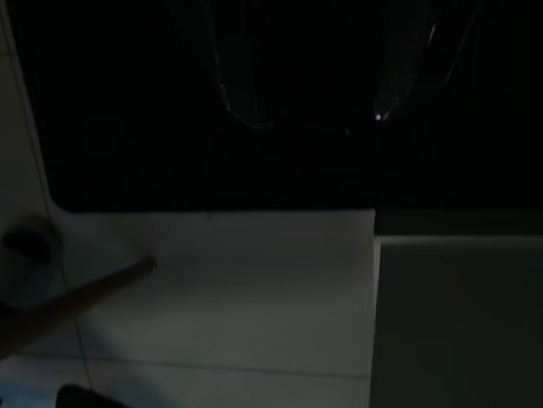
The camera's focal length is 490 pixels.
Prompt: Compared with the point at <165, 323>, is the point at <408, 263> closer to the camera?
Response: yes

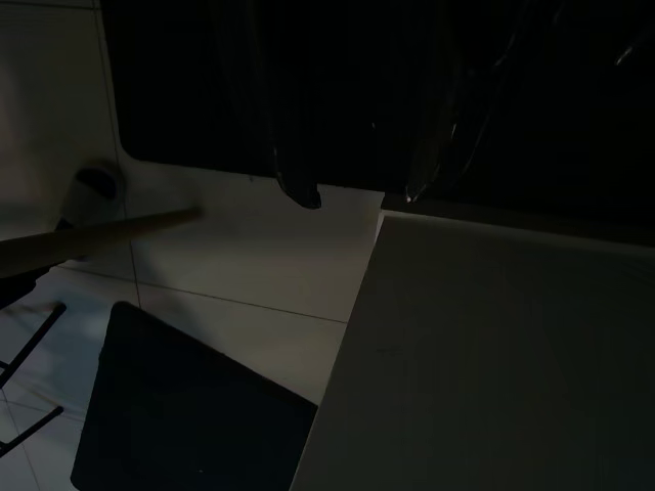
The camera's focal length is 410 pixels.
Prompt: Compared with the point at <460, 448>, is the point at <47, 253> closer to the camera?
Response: no

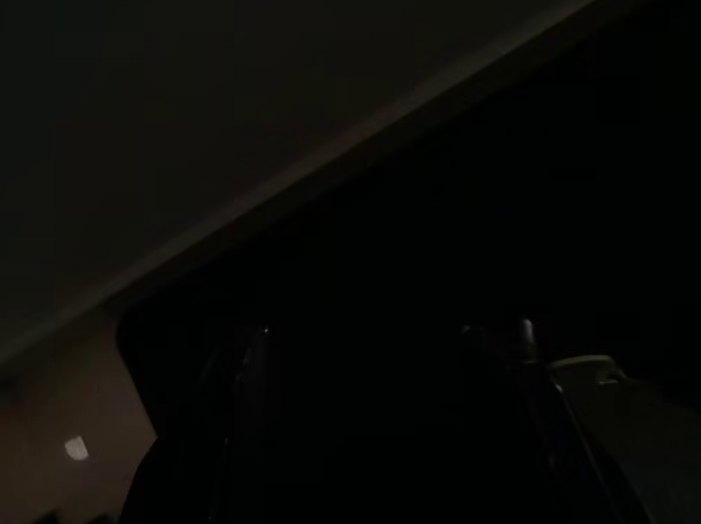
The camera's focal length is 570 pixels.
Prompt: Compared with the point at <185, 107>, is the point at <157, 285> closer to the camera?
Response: no

